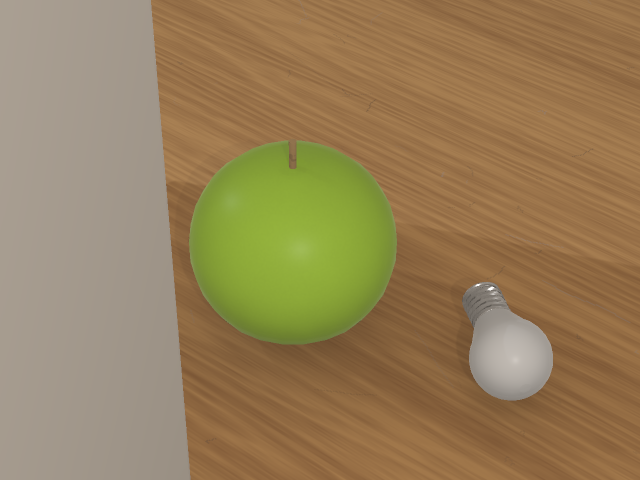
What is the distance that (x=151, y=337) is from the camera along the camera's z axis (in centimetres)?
31.7

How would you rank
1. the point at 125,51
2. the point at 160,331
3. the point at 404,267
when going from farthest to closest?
the point at 404,267
the point at 160,331
the point at 125,51

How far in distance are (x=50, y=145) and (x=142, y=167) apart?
50mm

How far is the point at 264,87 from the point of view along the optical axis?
57.6 cm

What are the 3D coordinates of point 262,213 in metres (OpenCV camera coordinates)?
(-0.018, -0.008, 0.420)

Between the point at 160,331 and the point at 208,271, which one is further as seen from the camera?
the point at 208,271

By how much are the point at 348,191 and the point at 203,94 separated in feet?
0.53

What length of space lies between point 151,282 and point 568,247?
23.0 cm

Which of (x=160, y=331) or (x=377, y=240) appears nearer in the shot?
(x=160, y=331)

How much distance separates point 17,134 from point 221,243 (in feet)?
0.66

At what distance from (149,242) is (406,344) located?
0.573ft

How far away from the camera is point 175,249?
1.628ft

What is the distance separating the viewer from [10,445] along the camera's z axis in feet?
0.81

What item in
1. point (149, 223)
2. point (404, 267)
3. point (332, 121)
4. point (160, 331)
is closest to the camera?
point (149, 223)

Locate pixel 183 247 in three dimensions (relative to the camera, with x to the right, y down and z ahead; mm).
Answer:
(-50, 3, 497)

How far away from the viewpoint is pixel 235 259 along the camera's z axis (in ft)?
1.38

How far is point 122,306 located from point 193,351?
16.5 cm

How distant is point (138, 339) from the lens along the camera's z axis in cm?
30.8

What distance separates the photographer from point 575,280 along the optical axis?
0.48 meters

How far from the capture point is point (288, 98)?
0.57 m

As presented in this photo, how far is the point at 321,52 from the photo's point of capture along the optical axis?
1.961 feet

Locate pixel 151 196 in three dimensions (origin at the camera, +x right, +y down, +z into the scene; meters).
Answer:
(-0.037, -0.010, 0.298)
